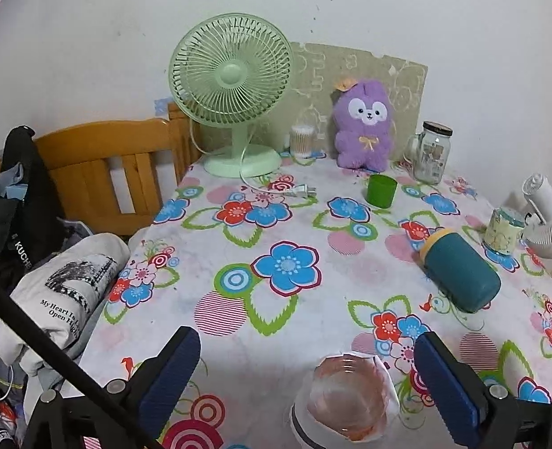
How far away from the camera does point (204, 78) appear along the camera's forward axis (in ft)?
1.335

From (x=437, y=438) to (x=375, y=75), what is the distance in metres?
0.709

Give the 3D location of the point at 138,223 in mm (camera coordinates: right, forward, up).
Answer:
(-434, 787, 12)

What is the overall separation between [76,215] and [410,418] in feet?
3.336

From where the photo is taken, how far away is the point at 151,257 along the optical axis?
1.134 feet

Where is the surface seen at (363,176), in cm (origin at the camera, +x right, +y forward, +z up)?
(19.1, 57.8, 10.9)

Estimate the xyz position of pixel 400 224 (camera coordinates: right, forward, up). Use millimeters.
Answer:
(204, 421, 3)

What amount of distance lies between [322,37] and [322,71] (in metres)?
0.090

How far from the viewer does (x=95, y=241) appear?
0.563 metres

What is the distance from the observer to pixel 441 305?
276 millimetres

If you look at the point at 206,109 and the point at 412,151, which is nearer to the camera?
the point at 206,109

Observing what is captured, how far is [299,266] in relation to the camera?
0.337m

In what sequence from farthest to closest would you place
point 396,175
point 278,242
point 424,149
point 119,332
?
point 396,175
point 424,149
point 278,242
point 119,332

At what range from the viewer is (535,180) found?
551 millimetres

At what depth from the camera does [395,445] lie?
5.98 inches

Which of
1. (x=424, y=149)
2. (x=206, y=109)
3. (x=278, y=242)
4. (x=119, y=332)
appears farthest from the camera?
(x=424, y=149)

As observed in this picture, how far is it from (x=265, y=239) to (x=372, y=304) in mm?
171

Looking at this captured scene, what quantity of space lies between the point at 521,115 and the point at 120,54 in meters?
1.182

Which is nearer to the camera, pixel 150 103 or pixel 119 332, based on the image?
pixel 119 332

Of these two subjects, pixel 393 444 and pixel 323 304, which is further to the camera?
pixel 323 304

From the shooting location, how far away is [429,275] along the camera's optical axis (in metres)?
0.320

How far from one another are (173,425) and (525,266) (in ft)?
1.846

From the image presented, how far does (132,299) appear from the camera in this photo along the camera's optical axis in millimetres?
287
